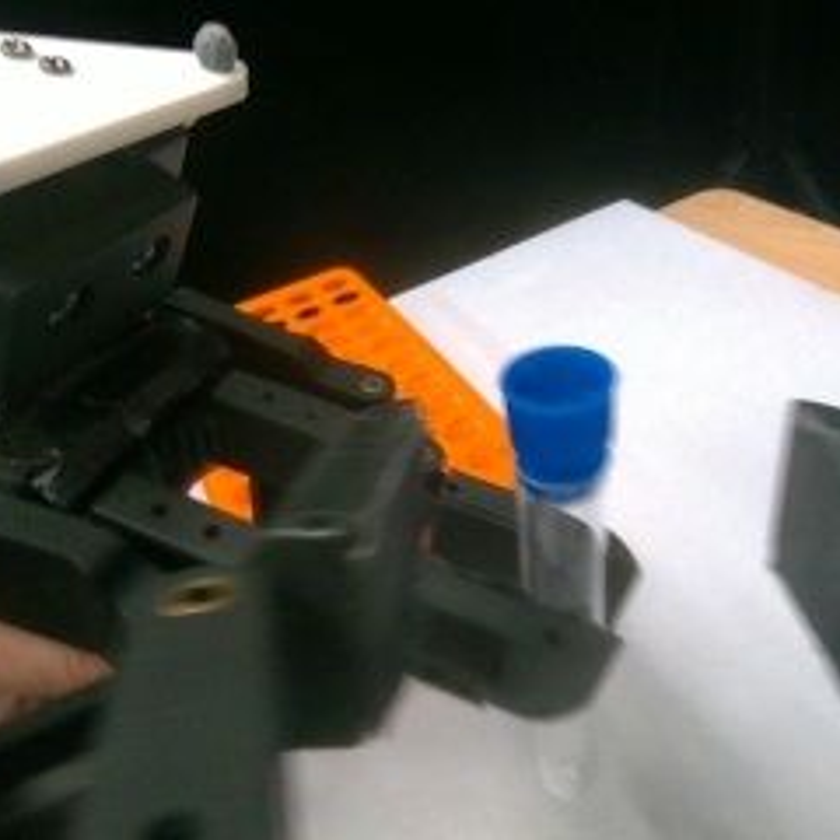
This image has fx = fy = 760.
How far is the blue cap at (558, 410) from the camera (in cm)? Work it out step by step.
True size ≈ 2.1 cm
Edge pixels: (558, 348), (558, 495)
Apparent size = 495 − 348 = 147 px
Depth = focal length × true size ÷ apparent size = 760 × 2.1 ÷ 147 = 10.9 cm
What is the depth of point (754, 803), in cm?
23.9
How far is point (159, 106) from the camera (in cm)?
13.2
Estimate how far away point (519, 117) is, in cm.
120.5
